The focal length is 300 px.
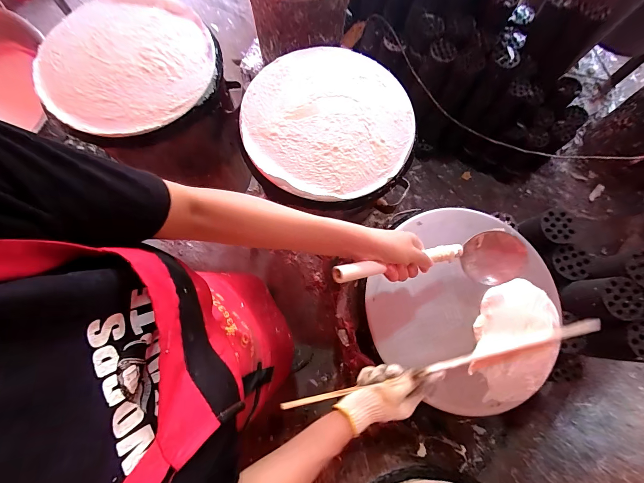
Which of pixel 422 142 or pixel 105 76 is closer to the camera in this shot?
pixel 105 76

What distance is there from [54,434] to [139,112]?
63.7cm

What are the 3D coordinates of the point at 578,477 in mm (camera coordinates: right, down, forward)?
(843, 776, 995)

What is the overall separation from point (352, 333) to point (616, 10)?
63.24 inches

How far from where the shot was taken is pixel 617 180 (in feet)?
5.172

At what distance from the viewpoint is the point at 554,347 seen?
572 mm

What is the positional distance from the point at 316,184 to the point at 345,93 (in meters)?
0.231

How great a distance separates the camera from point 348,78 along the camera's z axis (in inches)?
27.38

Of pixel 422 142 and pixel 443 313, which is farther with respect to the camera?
pixel 422 142

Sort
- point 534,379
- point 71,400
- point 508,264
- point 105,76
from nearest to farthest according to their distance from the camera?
point 71,400 → point 508,264 → point 534,379 → point 105,76

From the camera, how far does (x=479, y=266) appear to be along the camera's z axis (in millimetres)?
513

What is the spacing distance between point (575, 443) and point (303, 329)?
3.580 feet

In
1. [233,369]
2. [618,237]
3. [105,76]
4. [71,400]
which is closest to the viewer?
[71,400]

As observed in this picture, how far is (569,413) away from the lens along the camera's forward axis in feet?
3.862

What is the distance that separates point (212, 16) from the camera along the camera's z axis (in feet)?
6.054

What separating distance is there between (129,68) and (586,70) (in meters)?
2.558

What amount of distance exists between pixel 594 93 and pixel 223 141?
2252 millimetres

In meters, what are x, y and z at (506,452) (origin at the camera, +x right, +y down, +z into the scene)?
(0.748, 0.860, 1.231)

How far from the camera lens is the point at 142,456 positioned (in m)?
0.227

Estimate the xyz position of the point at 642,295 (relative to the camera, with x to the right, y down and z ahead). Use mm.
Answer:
(752, 127, 710)

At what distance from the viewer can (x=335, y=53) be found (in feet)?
2.352

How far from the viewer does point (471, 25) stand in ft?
3.944

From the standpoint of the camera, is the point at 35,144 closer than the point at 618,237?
Yes
